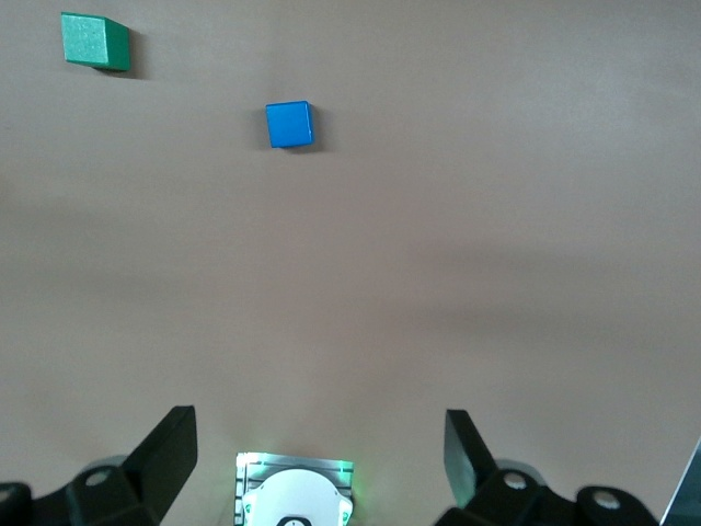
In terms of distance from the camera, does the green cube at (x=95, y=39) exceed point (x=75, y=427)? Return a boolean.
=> false
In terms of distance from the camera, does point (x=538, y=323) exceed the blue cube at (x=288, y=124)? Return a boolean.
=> true
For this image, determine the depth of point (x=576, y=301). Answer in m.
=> roughly 0.63 meters
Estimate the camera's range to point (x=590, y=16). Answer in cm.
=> roughly 51 centimeters
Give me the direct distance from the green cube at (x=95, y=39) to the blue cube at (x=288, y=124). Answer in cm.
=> roughly 23 centimeters
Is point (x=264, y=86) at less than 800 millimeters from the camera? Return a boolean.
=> true
